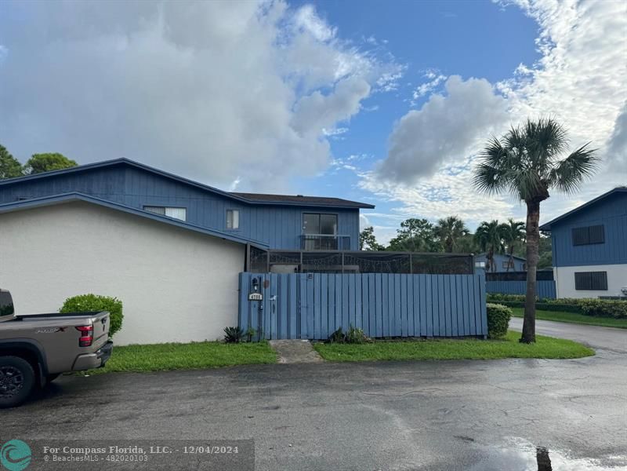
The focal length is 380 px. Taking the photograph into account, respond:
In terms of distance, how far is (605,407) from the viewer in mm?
5770

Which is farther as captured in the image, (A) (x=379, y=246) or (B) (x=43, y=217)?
(A) (x=379, y=246)

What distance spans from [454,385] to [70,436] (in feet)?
19.4

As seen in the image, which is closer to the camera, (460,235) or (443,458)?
(443,458)

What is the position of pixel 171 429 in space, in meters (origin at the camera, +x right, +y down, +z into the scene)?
(-1.75, 2.39, 4.67)

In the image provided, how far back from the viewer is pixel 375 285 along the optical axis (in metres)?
11.4

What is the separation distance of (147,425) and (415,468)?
129 inches

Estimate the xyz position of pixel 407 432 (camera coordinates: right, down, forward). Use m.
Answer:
(1.17, 2.43, 4.69)

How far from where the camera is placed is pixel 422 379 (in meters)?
7.24

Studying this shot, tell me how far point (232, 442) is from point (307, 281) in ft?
22.3

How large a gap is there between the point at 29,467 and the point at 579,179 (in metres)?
14.0

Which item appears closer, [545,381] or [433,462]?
[433,462]

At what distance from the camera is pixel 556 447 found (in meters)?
4.34

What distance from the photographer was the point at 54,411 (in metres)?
5.27

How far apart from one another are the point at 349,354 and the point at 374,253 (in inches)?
133

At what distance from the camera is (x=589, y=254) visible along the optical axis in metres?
24.5

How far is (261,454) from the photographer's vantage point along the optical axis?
4062 millimetres

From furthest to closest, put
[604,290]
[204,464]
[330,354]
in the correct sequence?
[604,290], [330,354], [204,464]

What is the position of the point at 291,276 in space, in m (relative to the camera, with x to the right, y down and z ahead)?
(-0.65, 1.19, 10.95)

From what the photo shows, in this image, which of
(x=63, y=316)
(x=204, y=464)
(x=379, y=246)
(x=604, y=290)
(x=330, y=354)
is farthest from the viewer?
(x=379, y=246)

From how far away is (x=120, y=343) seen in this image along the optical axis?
10172 millimetres

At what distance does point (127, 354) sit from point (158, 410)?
4.05 metres

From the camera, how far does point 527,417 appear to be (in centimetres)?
532
